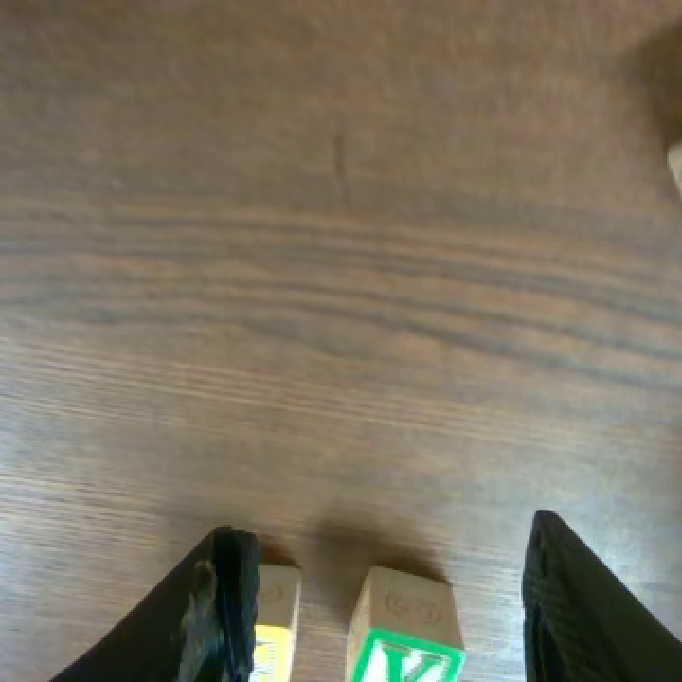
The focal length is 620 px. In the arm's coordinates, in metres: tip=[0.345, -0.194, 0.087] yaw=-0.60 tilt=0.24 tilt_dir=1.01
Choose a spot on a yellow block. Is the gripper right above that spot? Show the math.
Yellow block: pixel (273, 637)
Spot straight below the gripper: (367, 383)
Gap right in the image ~ -0.027 m
Gap up in the image ~ -0.069 m
Image right, in the arm's axes = (cos(yaw), sin(yaw)) = (cos(-0.60), sin(-0.60)) = (0.825, -0.565)
Image up, in the arm's axes = (-sin(yaw), cos(yaw)) = (0.565, 0.825)
Move = gap right * image right + gap up * image up = -0.027 * (0.825, -0.565) + (-0.069) * (0.565, 0.825) = (-0.061, -0.042) m
New position = tip + move = (0.345, -0.194) + (-0.061, -0.042) = (0.284, -0.236) m
Distance to move = sqrt((-0.061)**2 + (-0.042)**2) = 0.074 m
Lined up (within 0.02 m)? 0.074 >= 0.02, so no
